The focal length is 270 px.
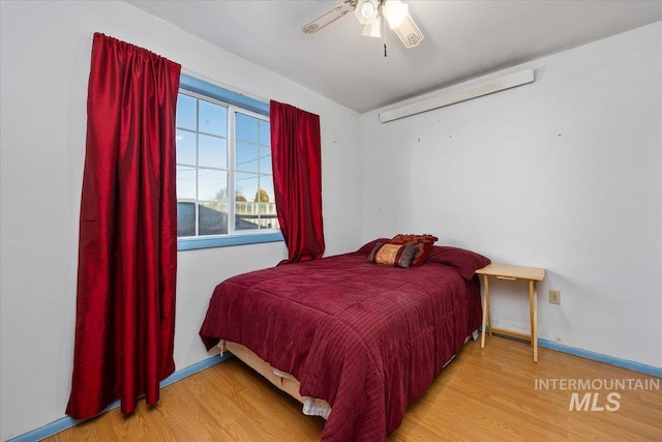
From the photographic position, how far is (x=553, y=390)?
1725mm

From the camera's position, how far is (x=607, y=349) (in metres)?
2.07

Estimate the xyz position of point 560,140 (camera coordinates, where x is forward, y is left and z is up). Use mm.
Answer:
(2262, -1893, 666)

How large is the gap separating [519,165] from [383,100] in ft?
5.27

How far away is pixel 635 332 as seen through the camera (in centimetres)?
197

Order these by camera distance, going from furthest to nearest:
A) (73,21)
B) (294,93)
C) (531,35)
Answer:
(294,93) > (531,35) > (73,21)

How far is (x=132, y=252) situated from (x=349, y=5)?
5.94ft

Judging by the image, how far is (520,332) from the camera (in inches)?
95.7

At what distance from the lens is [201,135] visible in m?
2.20

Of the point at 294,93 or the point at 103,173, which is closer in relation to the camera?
the point at 103,173

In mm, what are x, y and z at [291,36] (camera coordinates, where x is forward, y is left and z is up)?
(2035, 296, 1369)

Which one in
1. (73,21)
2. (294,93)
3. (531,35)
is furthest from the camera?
(294,93)

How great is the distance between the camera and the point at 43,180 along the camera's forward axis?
144 centimetres

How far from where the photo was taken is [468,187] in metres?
2.74

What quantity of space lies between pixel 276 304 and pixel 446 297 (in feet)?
3.81

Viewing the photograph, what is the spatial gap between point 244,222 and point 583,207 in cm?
281

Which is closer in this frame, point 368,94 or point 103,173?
point 103,173

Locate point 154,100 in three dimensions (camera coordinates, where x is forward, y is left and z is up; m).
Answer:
(1.73, 1.12, 0.76)

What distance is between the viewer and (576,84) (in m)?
2.19

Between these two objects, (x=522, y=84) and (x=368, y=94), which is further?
(x=368, y=94)

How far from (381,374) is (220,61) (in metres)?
2.44

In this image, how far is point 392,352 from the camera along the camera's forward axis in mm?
1320

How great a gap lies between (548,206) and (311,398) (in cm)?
238
